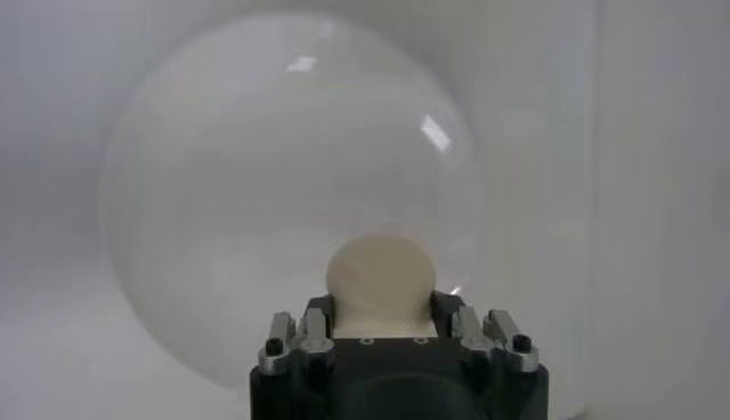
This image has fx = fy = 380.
> distance from camera to the plate at (x=204, y=204), in cm? No need to be exact.
30
> Out of point (x=459, y=105) and point (x=319, y=65), which one is the farther away?
point (x=459, y=105)
> Please compare point (x=186, y=71) and point (x=659, y=136) and say which is nearer to the camera.
point (x=186, y=71)
> How far away does point (x=272, y=105) sit from the point where this was shot, in cm? No need to be exact.
31
> How long would a straight line from the plate at (x=204, y=204) to point (x=459, y=105) be, in cm? No need to be exact.
26
> Which of point (x=169, y=223) or point (x=441, y=185) is the shorter distance from the camera?
point (x=169, y=223)
> How far are point (x=659, y=136) and point (x=186, y=71) from each other, in cm? No need to be exact.
45
